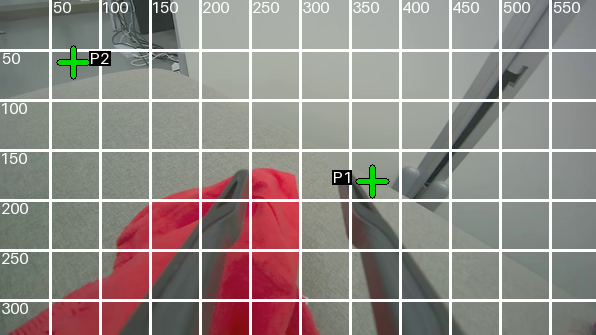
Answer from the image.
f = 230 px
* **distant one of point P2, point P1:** point P2
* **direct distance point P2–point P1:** 184 cm
